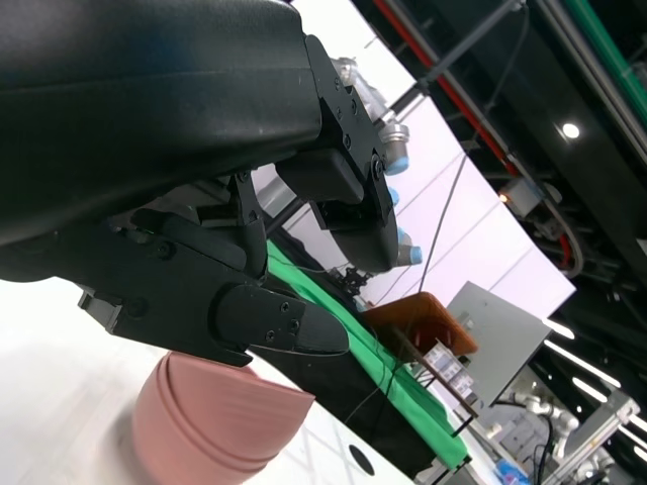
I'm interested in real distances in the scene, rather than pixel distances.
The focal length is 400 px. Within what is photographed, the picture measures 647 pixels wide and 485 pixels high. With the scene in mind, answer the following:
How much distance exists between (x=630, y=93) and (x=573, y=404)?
3929 millimetres

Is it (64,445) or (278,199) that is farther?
(278,199)

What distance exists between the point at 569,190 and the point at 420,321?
3.963m

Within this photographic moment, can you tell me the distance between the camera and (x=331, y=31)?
6.371 ft

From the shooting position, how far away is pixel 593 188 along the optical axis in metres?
3.860

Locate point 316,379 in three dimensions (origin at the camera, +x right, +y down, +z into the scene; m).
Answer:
(-0.028, 0.311, 0.906)

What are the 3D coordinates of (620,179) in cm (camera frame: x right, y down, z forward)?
(260.2, -56.5, 354.7)

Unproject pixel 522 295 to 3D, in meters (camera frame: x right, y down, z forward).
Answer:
(1.207, 0.333, 2.494)

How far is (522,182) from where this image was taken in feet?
15.201

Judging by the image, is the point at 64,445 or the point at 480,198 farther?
the point at 480,198

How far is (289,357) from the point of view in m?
0.890

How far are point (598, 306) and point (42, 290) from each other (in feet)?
19.067

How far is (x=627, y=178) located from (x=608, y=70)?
109.9 cm

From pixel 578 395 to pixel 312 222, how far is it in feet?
15.912

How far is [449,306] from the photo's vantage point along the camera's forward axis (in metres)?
1.814

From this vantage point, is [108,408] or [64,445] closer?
[64,445]

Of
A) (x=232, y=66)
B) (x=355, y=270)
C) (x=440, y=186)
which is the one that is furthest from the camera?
(x=440, y=186)

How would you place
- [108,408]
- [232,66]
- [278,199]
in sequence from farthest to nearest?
[278,199] → [108,408] → [232,66]

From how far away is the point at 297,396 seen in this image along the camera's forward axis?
280mm

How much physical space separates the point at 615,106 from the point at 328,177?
147.30 inches

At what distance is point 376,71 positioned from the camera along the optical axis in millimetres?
2054

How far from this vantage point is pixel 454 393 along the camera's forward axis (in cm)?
100.9

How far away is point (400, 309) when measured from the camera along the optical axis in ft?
3.999
